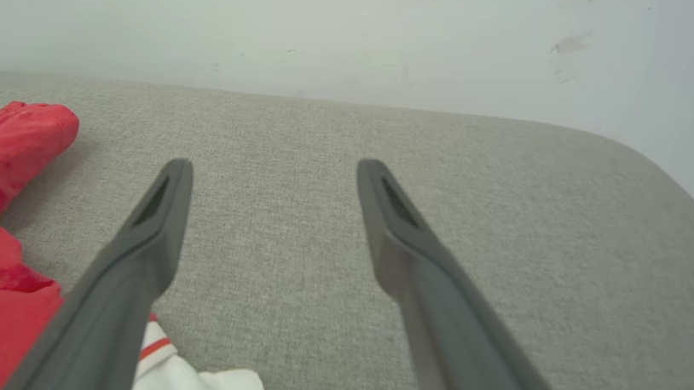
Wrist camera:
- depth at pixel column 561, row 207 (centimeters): 33.4
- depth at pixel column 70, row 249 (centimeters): 22.0
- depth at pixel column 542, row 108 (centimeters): 64.4
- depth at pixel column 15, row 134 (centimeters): 22.0
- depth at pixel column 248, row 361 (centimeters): 19.9
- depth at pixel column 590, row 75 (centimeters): 61.2
